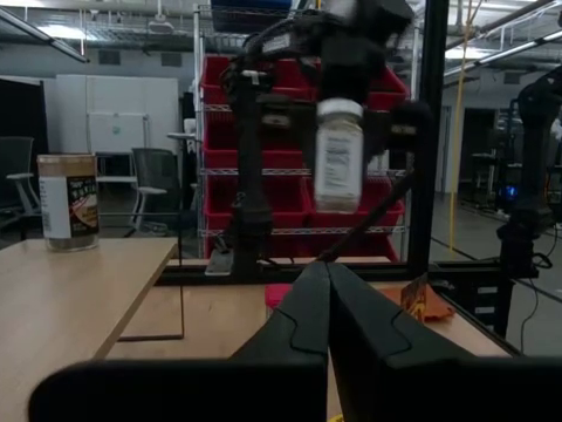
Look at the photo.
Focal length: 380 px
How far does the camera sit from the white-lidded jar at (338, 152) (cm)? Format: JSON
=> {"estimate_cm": 38}
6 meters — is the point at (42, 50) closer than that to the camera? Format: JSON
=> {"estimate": true}
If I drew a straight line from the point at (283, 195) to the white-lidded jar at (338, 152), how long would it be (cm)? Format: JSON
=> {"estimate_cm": 187}
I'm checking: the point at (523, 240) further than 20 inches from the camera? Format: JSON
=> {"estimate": true}
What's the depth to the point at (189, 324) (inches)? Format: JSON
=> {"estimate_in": 23}
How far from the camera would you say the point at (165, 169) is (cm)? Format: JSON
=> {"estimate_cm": 339}
